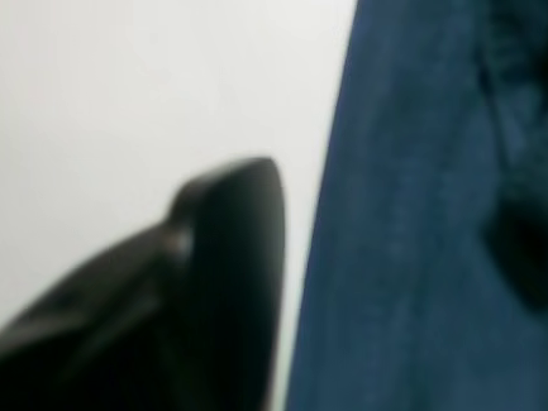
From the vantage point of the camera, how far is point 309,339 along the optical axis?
113 mm

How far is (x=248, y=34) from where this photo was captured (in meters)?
0.13

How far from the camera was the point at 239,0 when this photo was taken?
0.424 feet

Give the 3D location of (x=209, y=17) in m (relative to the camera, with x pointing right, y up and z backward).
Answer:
(-0.010, 0.033, -0.131)

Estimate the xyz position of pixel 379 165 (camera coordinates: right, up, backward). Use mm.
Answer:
(17, 7, -113)

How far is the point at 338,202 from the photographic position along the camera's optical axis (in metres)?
0.11

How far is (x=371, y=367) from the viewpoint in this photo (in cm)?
11.0

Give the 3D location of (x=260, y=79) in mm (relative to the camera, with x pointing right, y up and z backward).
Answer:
(-2, 22, -127)

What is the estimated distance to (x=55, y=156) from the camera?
13.8cm

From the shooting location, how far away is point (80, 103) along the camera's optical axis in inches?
5.39

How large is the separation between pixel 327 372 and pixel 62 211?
58mm

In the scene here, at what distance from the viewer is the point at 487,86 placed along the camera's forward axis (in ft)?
0.37

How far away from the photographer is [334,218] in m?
0.11
